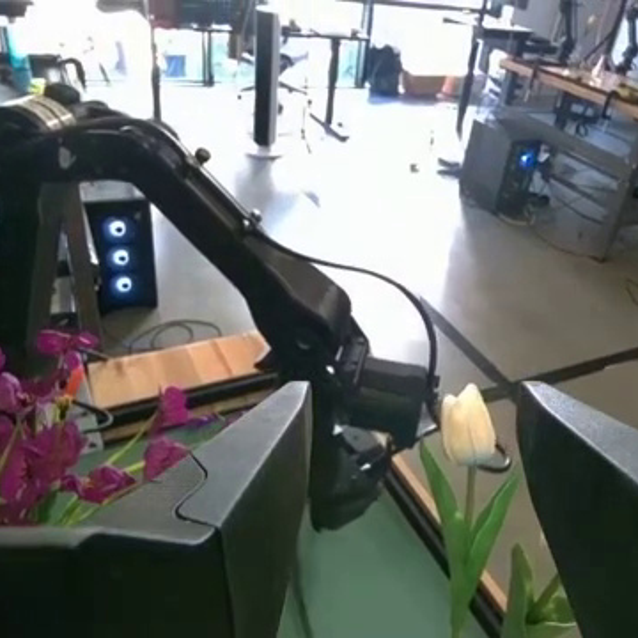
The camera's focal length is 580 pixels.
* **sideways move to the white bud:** right: 4.6 cm
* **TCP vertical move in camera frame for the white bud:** down
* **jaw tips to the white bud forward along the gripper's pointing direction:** 20.5 cm
